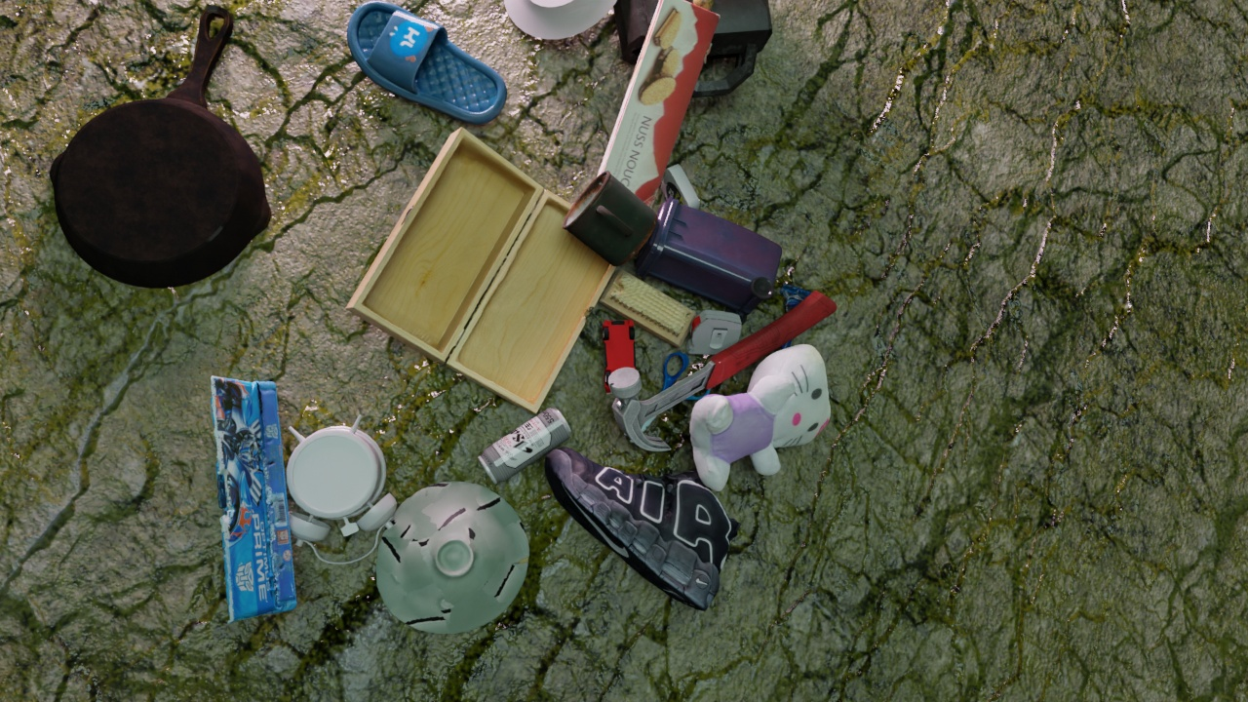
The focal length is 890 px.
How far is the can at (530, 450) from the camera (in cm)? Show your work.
Edges: (484, 471), (565, 418)
Physical size across the line of sight: about 11.2 cm
Size in the image = sqrt((565 - 484)^2 + (471 - 418)^2) = 97 px
Distance = focal length * physical size / size in the image = 890 * 11.2 / 97 = 102.8 cm
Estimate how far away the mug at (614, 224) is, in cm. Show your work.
Edges: (580, 194), (644, 244)
Physical size across the line of sight: about 9.4 cm
Size in the image = sqrt((644 - 580)^2 + (244 - 194)^2) = 81 px
Distance = focal length * physical size / size in the image = 890 * 9.4 / 81 = 103.3 cm
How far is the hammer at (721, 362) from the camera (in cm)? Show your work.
Edges: (610, 393), (836, 305)
Physical size across the line of sight: about 29.2 cm
Size in the image = sqrt((836 - 610)^2 + (393 - 305)^2) = 243 px
Distance = focal length * physical size / size in the image = 890 * 29.2 / 243 = 106.9 cm
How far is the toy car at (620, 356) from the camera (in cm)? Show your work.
Edges: (607, 320), (610, 391)
Physical size across the line of sight: about 8.8 cm
Size in the image = sqrt((610 - 607)^2 + (391 - 320)^2) = 71 px
Distance = focal length * physical size / size in the image = 890 * 8.8 / 71 = 110.3 cm
